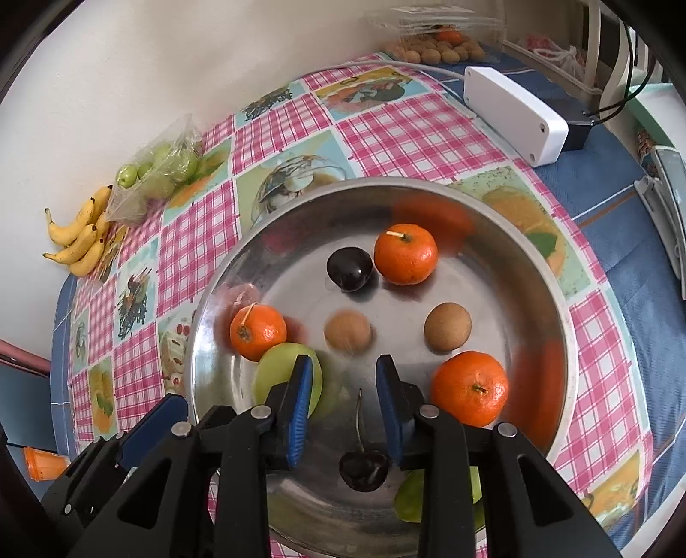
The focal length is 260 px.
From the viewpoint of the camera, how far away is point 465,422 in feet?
0.325

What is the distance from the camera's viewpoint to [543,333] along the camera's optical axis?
105 mm

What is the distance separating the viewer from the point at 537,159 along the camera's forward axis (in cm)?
14.4

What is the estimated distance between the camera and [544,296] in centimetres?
10.4

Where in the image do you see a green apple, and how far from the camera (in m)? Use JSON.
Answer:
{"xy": [279, 374], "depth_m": 0.129}

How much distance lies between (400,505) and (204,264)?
9.50 inches

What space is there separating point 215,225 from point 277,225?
109 millimetres

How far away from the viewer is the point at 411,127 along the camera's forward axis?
20.0 centimetres

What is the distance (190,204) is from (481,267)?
30.3cm

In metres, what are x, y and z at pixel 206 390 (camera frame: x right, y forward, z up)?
(-0.091, 0.152, -0.064)

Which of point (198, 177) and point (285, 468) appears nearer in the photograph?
point (285, 468)

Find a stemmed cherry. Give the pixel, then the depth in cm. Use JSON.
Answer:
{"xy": [363, 468], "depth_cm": 11.4}

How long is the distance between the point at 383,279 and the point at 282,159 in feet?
0.548

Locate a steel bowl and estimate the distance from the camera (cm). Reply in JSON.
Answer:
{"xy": [202, 318], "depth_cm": 16.0}

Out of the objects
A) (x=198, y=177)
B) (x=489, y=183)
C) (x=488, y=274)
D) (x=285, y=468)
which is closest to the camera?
(x=285, y=468)

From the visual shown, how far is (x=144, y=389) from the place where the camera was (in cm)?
20.3

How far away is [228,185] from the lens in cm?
24.7

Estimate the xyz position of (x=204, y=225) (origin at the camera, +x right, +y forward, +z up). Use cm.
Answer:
(-14.3, 24.0, 7.2)

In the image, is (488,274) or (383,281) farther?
(383,281)

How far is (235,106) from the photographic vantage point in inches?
12.48
